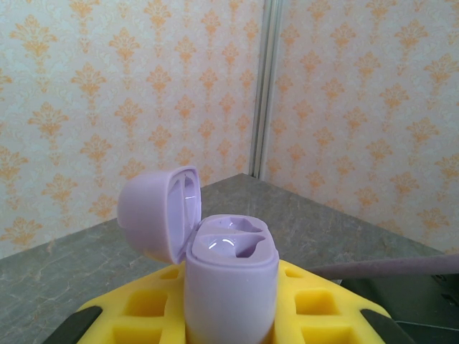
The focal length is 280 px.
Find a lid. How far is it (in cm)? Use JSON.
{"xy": [158, 202], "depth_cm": 6.4}
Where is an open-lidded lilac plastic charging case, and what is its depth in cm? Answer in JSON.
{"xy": [246, 302], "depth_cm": 5.7}
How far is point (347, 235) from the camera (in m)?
0.60
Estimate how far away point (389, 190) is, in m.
0.67
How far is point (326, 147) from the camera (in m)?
0.75
